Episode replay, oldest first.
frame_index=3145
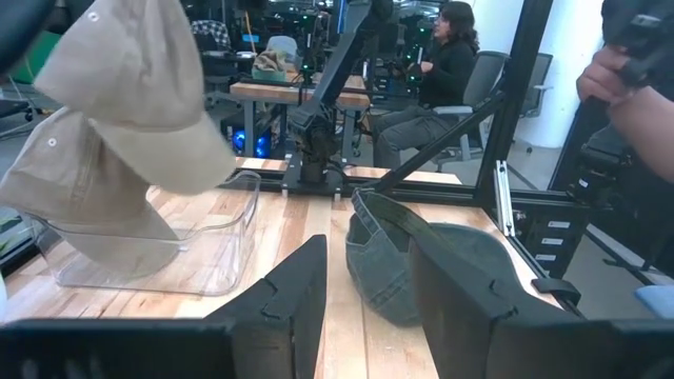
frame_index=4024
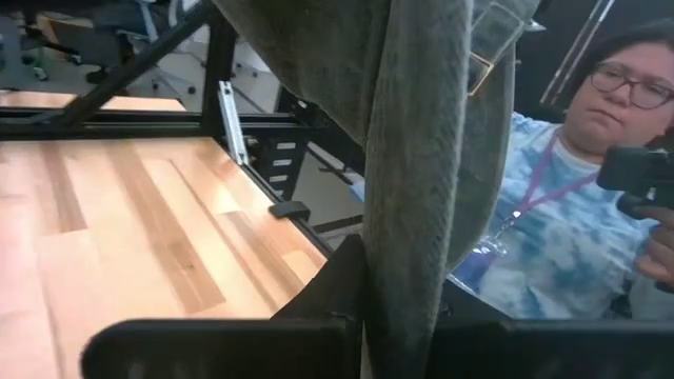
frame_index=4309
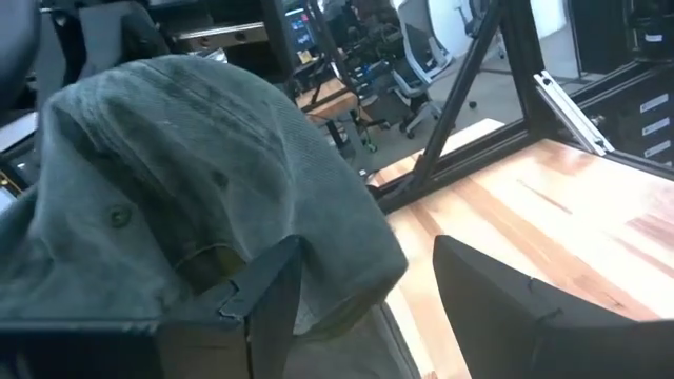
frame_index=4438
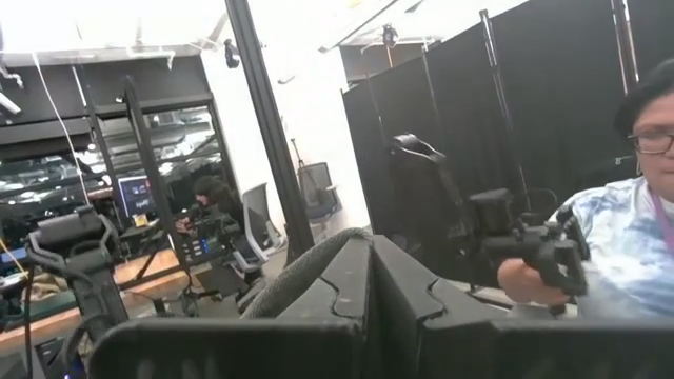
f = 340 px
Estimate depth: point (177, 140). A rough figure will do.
The depth is 4.1 meters.
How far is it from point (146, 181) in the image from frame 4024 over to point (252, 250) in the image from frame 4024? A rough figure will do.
0.2 meters or so.
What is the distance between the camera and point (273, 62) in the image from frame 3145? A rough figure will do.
It's about 2.1 meters away.
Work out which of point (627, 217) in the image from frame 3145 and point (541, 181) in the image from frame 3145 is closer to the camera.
Point (627, 217) in the image from frame 3145, I think.
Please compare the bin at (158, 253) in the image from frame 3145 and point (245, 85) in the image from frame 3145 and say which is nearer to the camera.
Looks like the bin at (158, 253) in the image from frame 3145.
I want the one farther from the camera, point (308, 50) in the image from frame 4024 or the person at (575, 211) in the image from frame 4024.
Probably the person at (575, 211) in the image from frame 4024.
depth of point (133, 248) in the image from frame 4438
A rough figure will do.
It's roughly 2.7 meters from the lens.
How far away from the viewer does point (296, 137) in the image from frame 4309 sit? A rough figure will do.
I'd estimate 0.1 meters.
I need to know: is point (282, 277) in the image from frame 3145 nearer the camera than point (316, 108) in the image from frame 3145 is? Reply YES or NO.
YES
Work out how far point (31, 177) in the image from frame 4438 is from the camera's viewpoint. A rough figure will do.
Looks like 3.4 meters.
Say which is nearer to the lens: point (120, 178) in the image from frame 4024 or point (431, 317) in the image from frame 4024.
Point (431, 317) in the image from frame 4024 is in front.
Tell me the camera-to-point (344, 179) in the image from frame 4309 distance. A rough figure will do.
Around 0.1 meters.
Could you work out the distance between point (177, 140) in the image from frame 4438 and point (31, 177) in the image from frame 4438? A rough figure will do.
Roughly 1.4 meters in a straight line.
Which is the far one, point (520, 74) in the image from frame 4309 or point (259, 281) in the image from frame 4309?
It would be point (520, 74) in the image from frame 4309.
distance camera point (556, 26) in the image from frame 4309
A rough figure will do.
Roughly 3.2 meters from the viewpoint.
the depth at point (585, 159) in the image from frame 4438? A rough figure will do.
1.6 meters, roughly.
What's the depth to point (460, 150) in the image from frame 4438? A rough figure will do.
Point (460, 150) in the image from frame 4438 sits about 2.2 meters away.
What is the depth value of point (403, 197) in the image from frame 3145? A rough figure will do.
I'd say 0.7 meters.
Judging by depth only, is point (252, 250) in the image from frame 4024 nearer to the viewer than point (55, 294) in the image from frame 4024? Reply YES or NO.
NO
